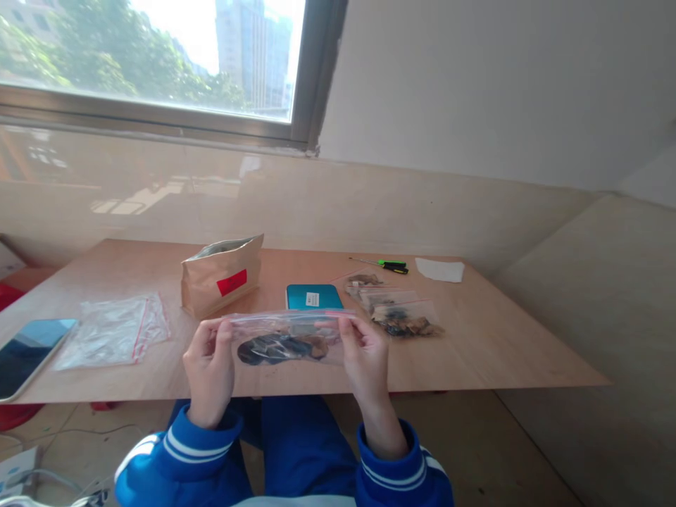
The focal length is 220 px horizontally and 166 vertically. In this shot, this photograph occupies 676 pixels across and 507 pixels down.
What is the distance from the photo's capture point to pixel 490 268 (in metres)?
1.000

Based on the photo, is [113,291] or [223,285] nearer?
[223,285]

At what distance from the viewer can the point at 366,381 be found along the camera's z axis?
0.248 meters

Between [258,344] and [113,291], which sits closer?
[258,344]

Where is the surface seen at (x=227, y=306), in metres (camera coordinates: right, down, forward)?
(-0.258, 0.165, 0.488)

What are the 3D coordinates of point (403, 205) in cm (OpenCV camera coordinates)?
(18.7, -18.6, 70.0)

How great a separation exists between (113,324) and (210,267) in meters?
0.257

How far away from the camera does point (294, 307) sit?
50.6 cm

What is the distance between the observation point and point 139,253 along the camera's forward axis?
58.5 cm

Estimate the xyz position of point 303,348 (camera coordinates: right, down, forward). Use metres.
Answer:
(-0.044, 0.156, 0.272)

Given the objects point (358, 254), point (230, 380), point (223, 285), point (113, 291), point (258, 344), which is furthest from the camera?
point (358, 254)

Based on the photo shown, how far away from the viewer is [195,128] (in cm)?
46.8

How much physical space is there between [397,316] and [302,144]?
1.912 feet

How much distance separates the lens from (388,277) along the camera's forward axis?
0.707 metres

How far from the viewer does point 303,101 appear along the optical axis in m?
0.472

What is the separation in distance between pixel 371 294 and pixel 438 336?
7.44 inches

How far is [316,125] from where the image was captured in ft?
1.663

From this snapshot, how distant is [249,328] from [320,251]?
535mm

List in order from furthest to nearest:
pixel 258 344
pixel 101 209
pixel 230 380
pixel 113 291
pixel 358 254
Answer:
pixel 101 209
pixel 358 254
pixel 113 291
pixel 258 344
pixel 230 380

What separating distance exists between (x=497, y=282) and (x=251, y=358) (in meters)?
1.071

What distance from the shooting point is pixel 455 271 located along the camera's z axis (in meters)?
0.817

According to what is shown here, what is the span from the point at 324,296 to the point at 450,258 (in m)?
0.584
